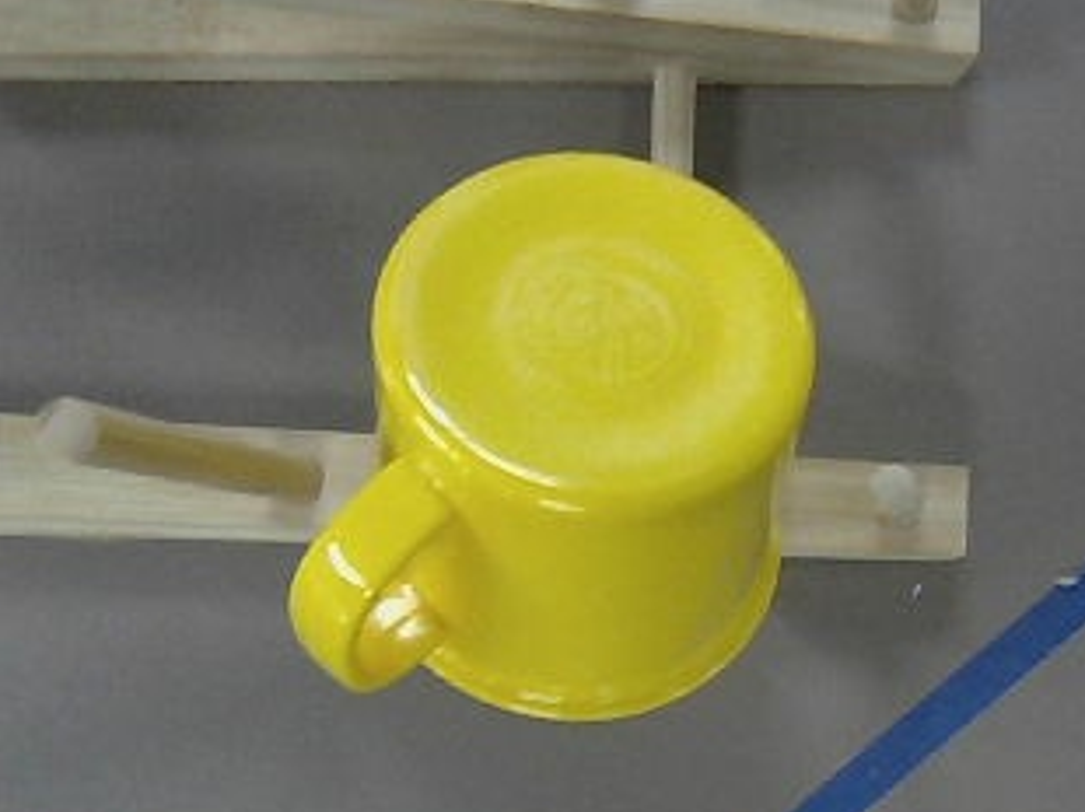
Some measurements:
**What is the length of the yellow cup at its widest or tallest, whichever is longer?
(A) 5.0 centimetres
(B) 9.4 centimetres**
B

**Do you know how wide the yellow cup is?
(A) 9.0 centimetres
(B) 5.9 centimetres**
B

